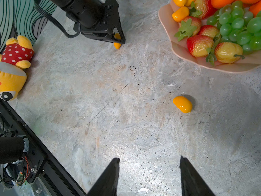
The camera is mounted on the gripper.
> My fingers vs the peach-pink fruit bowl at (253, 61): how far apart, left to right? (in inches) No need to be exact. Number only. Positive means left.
-7
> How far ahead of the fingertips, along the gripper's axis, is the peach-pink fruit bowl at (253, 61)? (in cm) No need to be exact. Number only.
14
